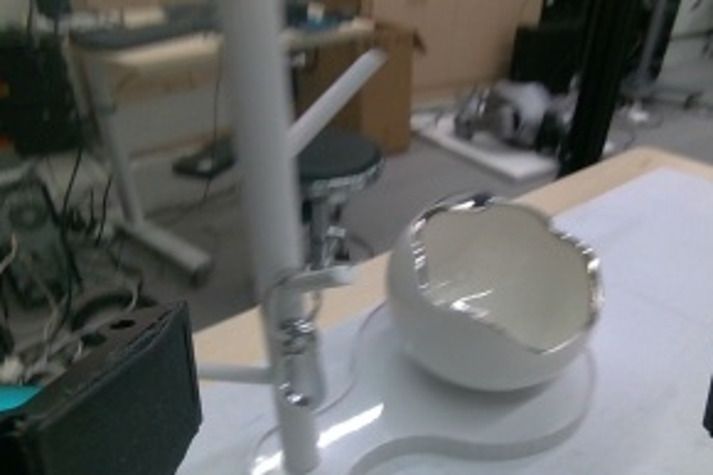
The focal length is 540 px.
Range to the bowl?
around 0.380 meters

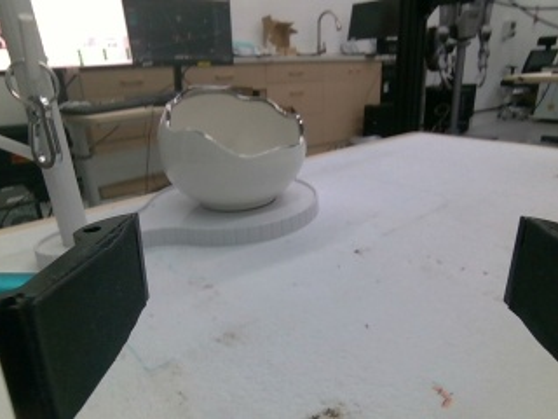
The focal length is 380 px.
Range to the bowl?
around 0.299 meters

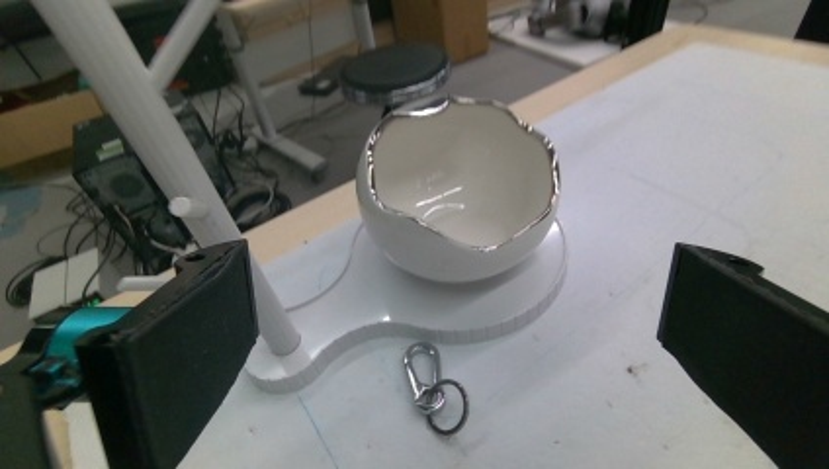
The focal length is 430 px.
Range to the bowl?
around 0.330 meters

